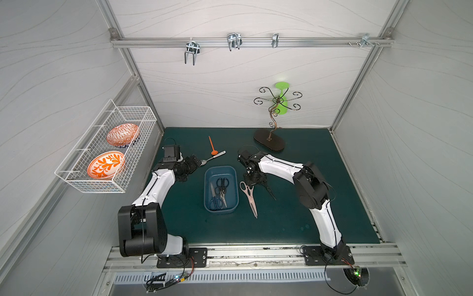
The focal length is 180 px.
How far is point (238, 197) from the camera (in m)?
0.858
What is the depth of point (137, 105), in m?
0.978
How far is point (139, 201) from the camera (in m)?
0.468
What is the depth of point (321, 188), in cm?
57.6
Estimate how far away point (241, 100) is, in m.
1.103
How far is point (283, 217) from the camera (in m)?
0.862
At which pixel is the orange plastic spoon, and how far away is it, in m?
(214, 152), 1.100 m
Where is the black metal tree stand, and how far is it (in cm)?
(269, 139), 115.0 cm
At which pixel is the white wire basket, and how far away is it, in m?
(106, 160), 0.647 m
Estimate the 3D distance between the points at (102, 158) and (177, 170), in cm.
26.3
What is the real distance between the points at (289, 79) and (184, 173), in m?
0.740
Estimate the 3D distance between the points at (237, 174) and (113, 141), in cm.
55.8
